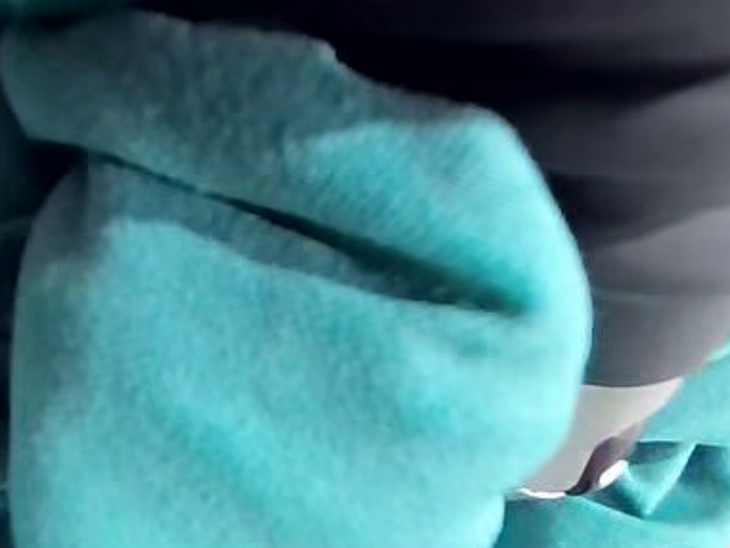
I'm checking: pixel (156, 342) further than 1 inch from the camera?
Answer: Yes.
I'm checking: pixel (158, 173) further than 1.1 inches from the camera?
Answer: Yes.
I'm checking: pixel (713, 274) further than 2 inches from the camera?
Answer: Yes.
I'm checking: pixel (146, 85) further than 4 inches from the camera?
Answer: No.
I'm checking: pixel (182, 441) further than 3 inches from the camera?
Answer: No.
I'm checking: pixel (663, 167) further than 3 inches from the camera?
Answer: No.
